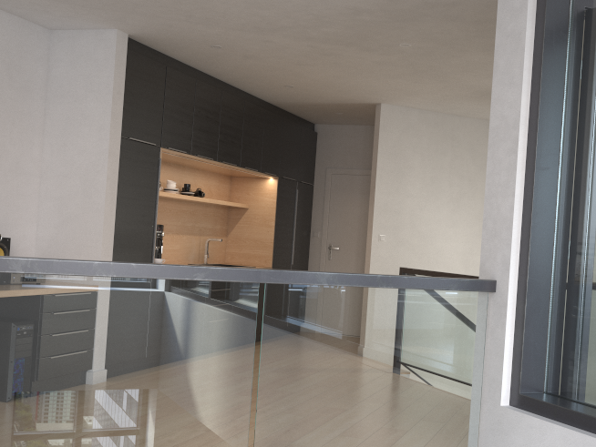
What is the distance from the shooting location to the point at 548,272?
3.21 meters

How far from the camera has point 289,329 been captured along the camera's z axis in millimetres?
2930

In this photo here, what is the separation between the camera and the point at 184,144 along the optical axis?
7.29 metres

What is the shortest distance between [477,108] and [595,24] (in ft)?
17.7

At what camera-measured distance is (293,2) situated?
5.14 metres

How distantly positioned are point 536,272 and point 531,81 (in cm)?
77

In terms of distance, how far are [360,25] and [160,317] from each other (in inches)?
133

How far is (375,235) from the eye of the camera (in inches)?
337

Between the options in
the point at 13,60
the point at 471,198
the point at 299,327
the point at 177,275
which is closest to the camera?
the point at 177,275

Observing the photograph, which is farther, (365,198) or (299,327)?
(365,198)

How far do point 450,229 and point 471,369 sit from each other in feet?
19.0

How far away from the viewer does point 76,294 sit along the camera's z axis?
103 inches

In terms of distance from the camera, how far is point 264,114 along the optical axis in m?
8.90

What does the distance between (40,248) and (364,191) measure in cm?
482

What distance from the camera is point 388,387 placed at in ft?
10.2

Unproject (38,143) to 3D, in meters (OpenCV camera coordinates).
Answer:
(-2.00, -0.62, 6.39)

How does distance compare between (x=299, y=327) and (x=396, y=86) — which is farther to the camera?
(x=396, y=86)

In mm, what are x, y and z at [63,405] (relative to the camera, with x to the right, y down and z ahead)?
(-747, 582, 2615)

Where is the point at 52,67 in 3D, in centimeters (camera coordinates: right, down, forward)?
(-191, -121, 643)

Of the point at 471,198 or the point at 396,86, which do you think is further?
the point at 471,198

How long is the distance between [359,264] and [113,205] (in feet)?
14.9

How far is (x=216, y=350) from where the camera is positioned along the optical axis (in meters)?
2.82

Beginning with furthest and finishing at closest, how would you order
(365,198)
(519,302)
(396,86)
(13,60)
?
(365,198)
(396,86)
(13,60)
(519,302)
